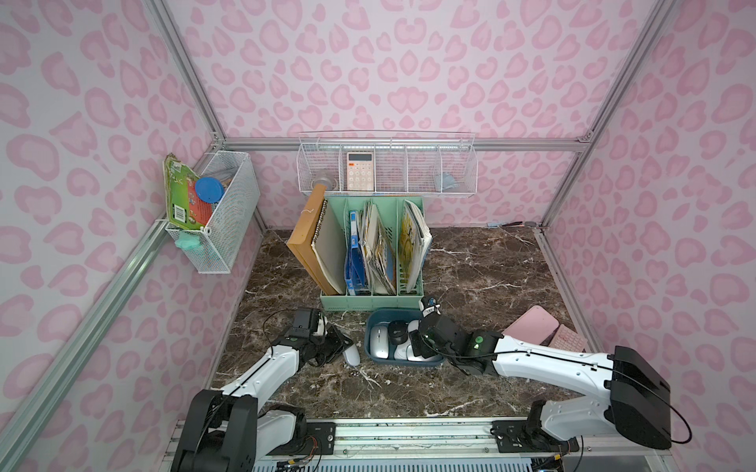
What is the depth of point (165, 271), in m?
0.752
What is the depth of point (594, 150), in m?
0.968
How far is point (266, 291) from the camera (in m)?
1.042
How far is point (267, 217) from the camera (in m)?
1.242
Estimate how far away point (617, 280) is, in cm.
89.4
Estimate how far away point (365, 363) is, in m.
0.873
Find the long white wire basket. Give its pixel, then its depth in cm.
(377, 163), 100.5 cm
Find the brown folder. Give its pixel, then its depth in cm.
(299, 242), 73.7 cm
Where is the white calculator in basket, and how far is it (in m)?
(360, 165), 0.953 m
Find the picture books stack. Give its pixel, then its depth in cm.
(374, 233), 89.9 cm
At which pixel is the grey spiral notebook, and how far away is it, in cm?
(329, 254), 85.8 cm
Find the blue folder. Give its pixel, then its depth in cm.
(355, 271), 95.2 cm
